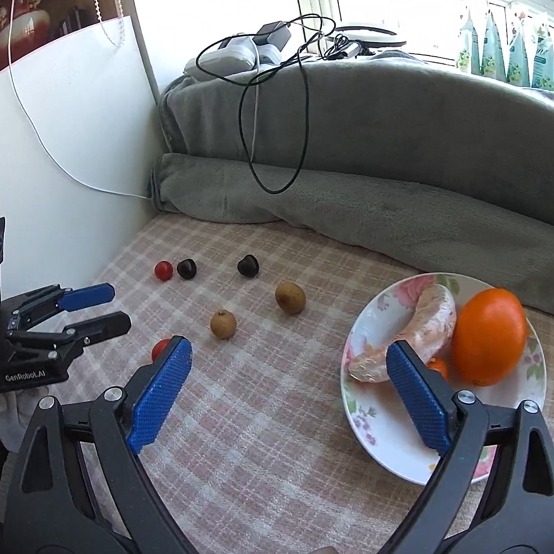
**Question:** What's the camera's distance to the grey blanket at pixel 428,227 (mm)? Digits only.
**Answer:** 232

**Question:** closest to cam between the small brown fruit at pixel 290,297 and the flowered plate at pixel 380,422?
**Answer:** flowered plate

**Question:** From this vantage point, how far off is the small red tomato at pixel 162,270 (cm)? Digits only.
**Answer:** 30.6

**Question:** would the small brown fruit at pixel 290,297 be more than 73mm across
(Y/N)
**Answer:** N

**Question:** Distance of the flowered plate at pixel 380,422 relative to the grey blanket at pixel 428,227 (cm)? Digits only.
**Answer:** 18.4

